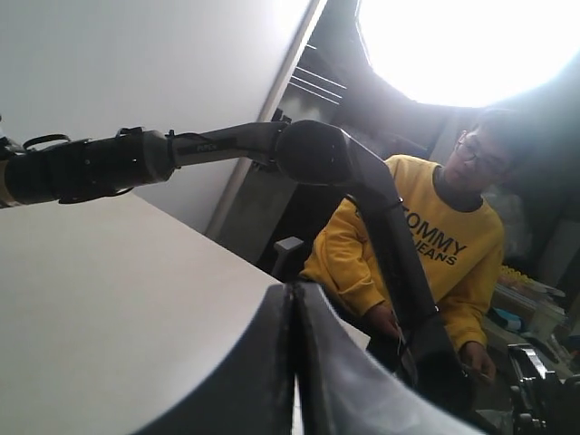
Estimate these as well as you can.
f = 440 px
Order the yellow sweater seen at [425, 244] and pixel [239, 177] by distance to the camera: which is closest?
the yellow sweater seen at [425, 244]
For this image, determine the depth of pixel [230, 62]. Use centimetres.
125.9 cm
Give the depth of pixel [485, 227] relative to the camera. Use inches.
51.5 in
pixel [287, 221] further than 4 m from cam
no
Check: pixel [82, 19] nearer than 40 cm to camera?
no
